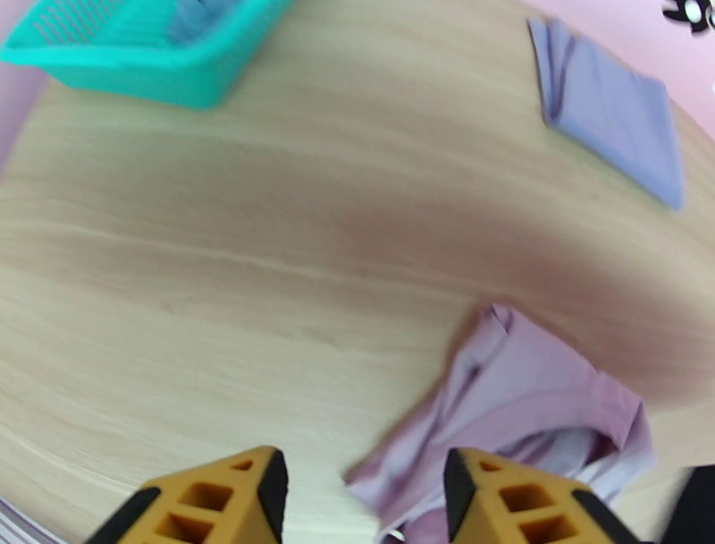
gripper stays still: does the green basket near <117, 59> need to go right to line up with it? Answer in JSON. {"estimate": true}
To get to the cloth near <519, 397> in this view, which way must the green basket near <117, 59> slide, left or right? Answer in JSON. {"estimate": "right"}
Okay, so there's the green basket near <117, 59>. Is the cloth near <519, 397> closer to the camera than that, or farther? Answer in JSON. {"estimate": "farther"}
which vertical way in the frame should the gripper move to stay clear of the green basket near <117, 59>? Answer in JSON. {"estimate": "down"}
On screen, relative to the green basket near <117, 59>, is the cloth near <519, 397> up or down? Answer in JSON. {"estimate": "down"}
